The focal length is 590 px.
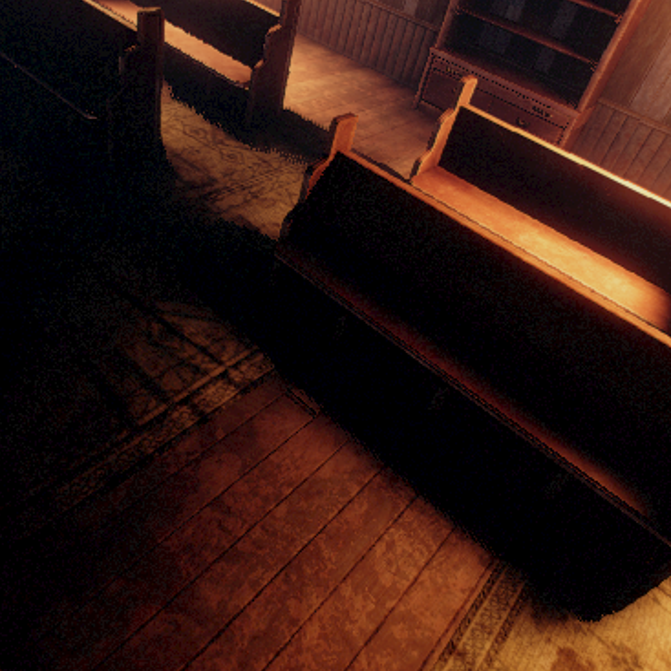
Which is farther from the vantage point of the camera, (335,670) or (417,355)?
(417,355)

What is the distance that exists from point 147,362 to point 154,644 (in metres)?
1.57

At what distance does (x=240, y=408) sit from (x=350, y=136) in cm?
194

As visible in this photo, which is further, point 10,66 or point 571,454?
point 10,66

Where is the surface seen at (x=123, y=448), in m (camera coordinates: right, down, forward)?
(-1.16, 0.60, 3.17)

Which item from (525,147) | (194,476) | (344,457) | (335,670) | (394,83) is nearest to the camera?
(335,670)

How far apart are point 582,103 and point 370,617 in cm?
581

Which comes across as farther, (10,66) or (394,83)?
(394,83)

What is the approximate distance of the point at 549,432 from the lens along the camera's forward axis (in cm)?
331

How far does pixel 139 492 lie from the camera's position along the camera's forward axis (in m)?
3.05

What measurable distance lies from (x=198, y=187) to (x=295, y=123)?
193 cm

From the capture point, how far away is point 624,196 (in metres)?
4.51

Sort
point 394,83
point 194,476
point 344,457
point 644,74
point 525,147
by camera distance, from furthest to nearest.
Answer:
point 394,83 → point 644,74 → point 525,147 → point 344,457 → point 194,476

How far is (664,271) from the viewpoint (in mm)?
4589

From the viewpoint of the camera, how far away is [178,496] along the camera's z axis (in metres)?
3.09

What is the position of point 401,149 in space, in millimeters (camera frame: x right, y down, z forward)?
(743, -2170, 6641)

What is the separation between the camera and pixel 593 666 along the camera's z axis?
9.78 feet

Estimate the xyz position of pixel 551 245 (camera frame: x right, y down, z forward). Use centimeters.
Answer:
(171, -74, 475)

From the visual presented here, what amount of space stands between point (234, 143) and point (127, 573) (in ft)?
14.2

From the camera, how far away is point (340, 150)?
3.85 meters

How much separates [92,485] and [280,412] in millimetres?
1140

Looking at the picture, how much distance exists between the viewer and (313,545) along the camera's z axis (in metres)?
3.09

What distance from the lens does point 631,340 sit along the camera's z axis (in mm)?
3217
